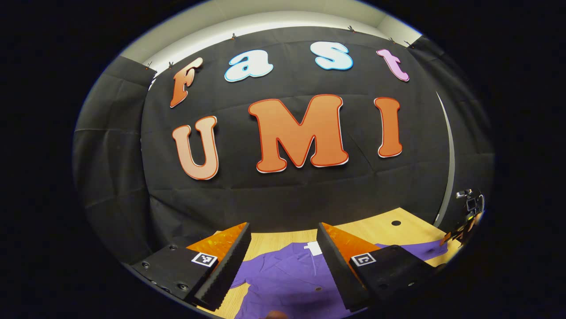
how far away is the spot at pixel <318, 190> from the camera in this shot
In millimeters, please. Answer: 611 millimeters
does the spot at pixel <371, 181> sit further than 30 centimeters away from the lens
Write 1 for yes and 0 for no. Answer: 1
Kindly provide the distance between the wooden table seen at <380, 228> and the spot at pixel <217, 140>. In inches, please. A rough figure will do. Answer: 37 inches
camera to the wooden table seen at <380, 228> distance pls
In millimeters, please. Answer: 535 millimeters
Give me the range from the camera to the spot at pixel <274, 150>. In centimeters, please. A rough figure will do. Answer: 56 centimeters
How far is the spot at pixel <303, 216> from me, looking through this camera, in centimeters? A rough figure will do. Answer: 65 centimeters
